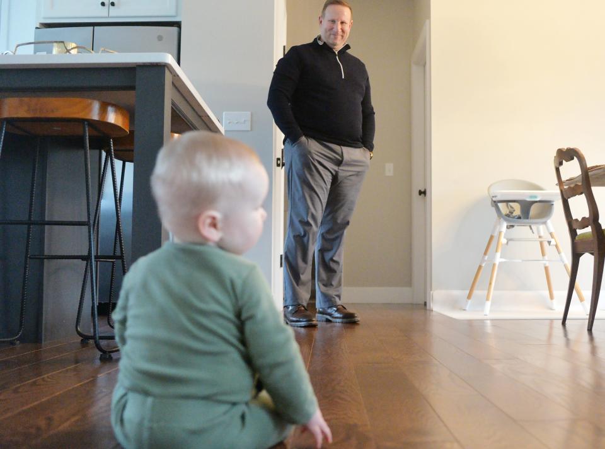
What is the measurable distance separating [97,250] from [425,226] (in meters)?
3.08

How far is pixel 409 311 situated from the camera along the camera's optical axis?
12.8 ft

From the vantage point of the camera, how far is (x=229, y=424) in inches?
30.5

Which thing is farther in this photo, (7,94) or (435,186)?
(435,186)

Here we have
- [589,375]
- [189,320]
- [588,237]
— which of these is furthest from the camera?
[588,237]

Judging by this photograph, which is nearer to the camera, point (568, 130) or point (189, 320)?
point (189, 320)

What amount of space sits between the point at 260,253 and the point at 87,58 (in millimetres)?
1797

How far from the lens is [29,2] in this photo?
428 centimetres

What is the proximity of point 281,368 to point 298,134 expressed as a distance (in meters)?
2.01

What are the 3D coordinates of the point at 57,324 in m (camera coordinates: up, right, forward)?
(-0.37, -0.90, 2.18)

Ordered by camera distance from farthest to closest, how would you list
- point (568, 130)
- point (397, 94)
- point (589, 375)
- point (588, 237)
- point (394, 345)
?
point (397, 94), point (568, 130), point (588, 237), point (394, 345), point (589, 375)

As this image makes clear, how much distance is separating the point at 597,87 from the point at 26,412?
4391 mm

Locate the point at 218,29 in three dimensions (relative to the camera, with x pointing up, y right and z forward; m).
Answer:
(1.09, -0.47, 3.31)

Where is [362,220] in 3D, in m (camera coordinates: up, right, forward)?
(0.04, 0.52, 5.12)

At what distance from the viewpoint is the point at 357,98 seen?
2900 millimetres

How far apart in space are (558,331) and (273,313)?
2.26 metres

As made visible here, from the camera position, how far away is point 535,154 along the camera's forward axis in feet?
14.1

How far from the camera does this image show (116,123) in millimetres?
1705

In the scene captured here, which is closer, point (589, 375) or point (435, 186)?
point (589, 375)

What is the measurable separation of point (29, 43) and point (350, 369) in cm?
143

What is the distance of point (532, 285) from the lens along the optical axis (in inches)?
165

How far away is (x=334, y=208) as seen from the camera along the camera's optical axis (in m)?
2.90

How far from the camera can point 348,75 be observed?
2.89 meters
